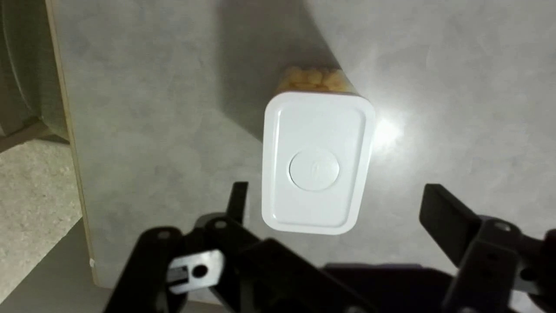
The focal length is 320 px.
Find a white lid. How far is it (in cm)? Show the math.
Position in the image: (319, 123)
Edge pixels: (262, 158), (368, 166)
Apparent size = sqrt((368 - 262)^2 + (166 - 158)^2) = 106 px
Physical size ≈ 10.5 cm
Distance = focal length * physical size / apparent size = 320 * 10.5 / 106 = 31.7 cm
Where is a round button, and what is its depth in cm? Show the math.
Position in the image: (313, 165)
Edge pixels: (289, 170), (339, 170)
Apparent size = 339 - 289 = 50 px
Physical size ≈ 5.0 cm
Distance = focal length * physical size / apparent size = 320 * 5.0 / 50 = 32.0 cm
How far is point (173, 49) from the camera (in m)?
0.436
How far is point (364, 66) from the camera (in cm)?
42.9
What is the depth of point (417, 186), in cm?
51.0
